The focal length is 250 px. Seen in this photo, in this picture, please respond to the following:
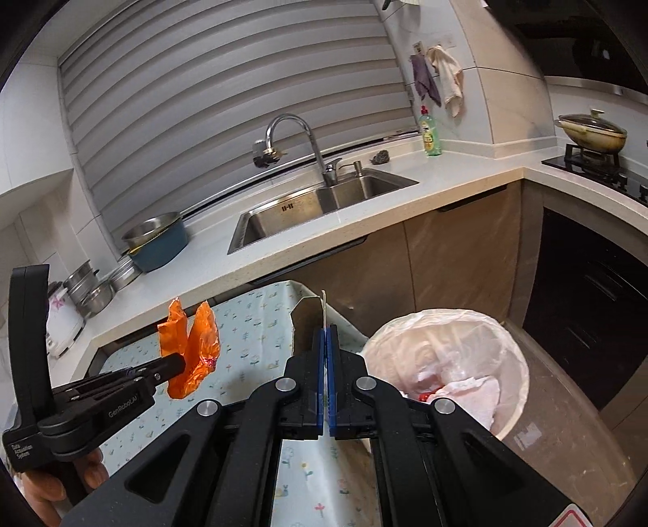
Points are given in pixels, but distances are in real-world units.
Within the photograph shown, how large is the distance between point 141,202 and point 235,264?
81.9 centimetres

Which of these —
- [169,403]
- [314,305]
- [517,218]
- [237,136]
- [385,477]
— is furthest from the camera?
[237,136]

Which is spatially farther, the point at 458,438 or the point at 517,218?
the point at 517,218

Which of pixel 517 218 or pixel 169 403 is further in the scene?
pixel 517 218

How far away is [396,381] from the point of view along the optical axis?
0.42m

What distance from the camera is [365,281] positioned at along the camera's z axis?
0.65 m

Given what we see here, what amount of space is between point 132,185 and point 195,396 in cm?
106.8

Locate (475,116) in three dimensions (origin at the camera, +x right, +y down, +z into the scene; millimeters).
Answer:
(556, -579, 677)

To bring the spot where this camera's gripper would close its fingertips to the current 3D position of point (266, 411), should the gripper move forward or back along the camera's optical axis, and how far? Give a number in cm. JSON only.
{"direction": "back", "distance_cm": 6.2}

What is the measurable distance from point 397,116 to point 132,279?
1.41 metres

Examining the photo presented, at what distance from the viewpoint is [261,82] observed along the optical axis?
2.685ft

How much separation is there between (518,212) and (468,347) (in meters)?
0.64

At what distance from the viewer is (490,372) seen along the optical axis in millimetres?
307

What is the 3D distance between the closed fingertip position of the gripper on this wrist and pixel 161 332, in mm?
146

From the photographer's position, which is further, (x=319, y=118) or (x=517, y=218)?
(x=319, y=118)

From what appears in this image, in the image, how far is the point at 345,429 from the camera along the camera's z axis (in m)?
0.07

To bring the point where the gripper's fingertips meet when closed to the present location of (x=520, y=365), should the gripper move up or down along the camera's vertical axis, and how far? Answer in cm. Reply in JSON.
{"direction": "down", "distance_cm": 8.4}

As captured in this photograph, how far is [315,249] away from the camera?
55.9cm

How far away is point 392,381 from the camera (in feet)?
1.35

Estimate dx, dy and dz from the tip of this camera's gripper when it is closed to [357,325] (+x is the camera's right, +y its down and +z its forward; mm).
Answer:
(93, 119, 590)

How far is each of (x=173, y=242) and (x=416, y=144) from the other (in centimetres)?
115.4

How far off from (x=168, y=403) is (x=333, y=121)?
1154mm

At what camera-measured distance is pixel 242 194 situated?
1.00 meters

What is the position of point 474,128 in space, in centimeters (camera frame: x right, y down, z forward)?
(56.7, -54.9, 71.7)

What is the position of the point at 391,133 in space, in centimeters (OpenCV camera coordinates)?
(31.7, -67.6, 105.9)

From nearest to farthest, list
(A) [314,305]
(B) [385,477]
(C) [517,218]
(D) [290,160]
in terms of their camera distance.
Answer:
(B) [385,477], (A) [314,305], (C) [517,218], (D) [290,160]

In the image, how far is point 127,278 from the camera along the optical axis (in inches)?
31.40
